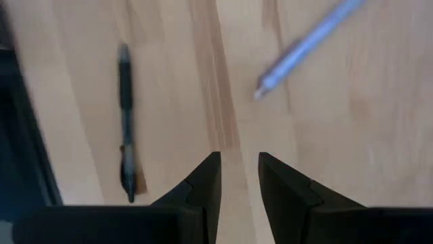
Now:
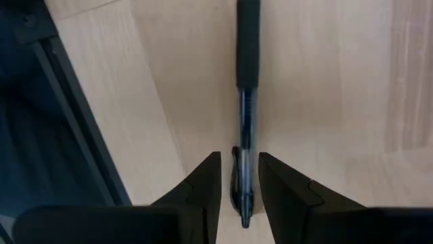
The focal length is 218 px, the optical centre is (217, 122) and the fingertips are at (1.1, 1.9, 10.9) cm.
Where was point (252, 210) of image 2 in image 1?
[134, 190]
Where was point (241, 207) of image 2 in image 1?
[126, 187]
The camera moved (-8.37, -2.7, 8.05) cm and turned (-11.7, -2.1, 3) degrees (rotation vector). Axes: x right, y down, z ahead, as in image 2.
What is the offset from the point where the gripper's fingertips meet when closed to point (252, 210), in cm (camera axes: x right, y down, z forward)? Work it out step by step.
In image 1: (134, 190)
Lens distortion: small
Without the rotation = (134, 190) rotated by (11.7, 2.1, -3) degrees = (149, 147)
Disparity in x = 149 − 252 = -103 px
Pixels from centre = 149 − 217 = -68 px
Depth = (focal length × move right − pixels from centre × move ahead) / disparity = (218 × (-8.37) − (-68) × 8.05) / (-103) = (-1824.66 − (-547.4)) / (-103) = -1277.26 / (-103) = 12.4 cm
Right of the camera = (x − centre x) × depth / focal length = (252 − 217) × 12.4 / 218 = 2.0 cm
Down from the camera = (y − centre y) × depth / focal length = (210 − 122) × 12.4 / 218 = 5.0 cm
Offset = (right, down, depth) − fingertips = (2.0, 5.0, 12.4) − (1.1, 1.9, 10.9) = (0.9, 3.1, 1.5) cm
Between the fingers? no
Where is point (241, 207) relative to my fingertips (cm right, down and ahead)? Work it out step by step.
In image 1: (126, 187)
Lens distortion: small
Without the rotation = (126, 187) rotated by (11.7, 2.1, -3) degrees = (141, 144)
Disparity in x = 141 − 241 = -100 px
Pixels from centre = 141 − 217 = -76 px
Depth = (focal length × move right − pixels from centre × move ahead) / disparity = (218 × (-8.37) − (-76) × 8.05) / (-100) = (-1824.66 − (-611.8)) / (-100) = -1212.86 / (-100) = 12.1 cm
Right of the camera = (x − centre x) × depth / focal length = (241 − 217) × 12.1 / 218 = 1.3 cm
Down from the camera = (y − centre y) × depth / focal length = (207 − 122) × 12.1 / 218 = 4.7 cm
Offset = (right, down, depth) − fingertips = (1.3, 4.7, 12.1) − (1.1, 1.9, 10.9) = (0.2, 2.8, 1.2) cm
Between the fingers? no
